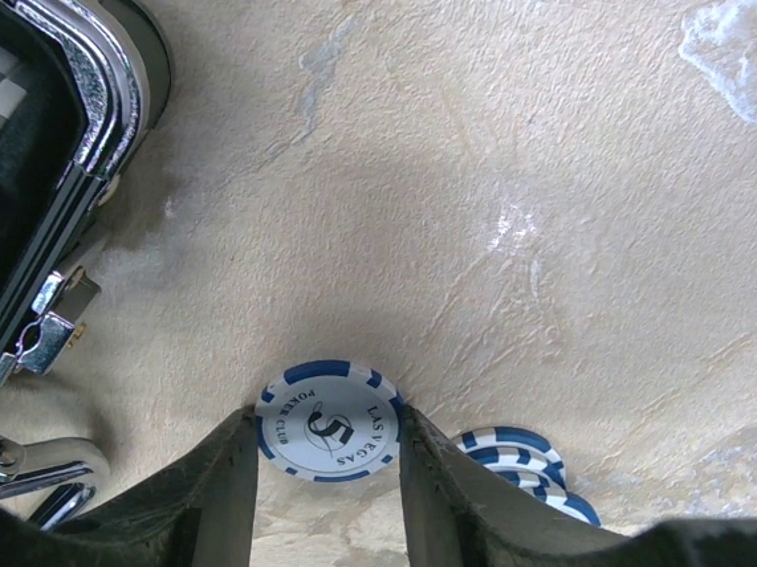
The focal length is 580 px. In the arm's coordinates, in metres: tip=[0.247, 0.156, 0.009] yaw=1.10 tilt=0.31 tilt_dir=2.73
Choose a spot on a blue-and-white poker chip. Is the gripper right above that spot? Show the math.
Blue-and-white poker chip: pixel (329, 407)
Going straight down, the gripper lands at: (330, 424)
Error right in the picture ≈ 0.000 m
Error up in the picture ≈ 0.005 m
Picture right, in the arm's axes = (cos(yaw), sin(yaw)) = (cos(1.10), sin(1.10)) = (0.454, 0.891)
Picture up, in the arm's axes = (-sin(yaw), cos(yaw)) = (-0.891, 0.454)
Move = error right × picture right + error up × picture up = 0.000 × (0.454, 0.891) + 0.005 × (-0.891, 0.454) = (-0.004, 0.002) m
Target = tip + move = (0.247, 0.156) + (-0.004, 0.002) = (0.243, 0.158) m
Distance to move = √((-0.004)² + 0.002²) = 0.004 m
Lined up (within 0.02 m)? 0.004 < 0.02, so yes
